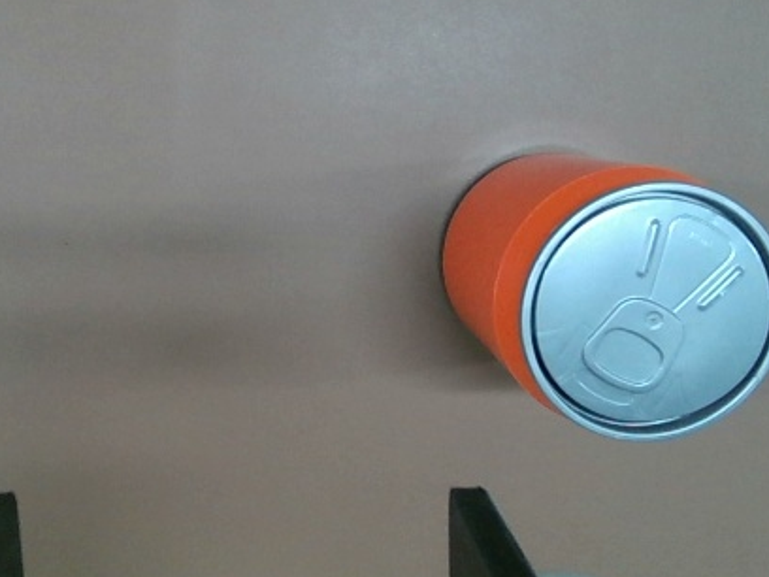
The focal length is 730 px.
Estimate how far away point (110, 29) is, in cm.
61.9
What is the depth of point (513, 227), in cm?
48.7
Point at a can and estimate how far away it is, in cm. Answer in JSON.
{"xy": [628, 293], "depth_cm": 44.0}
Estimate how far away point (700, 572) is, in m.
0.693
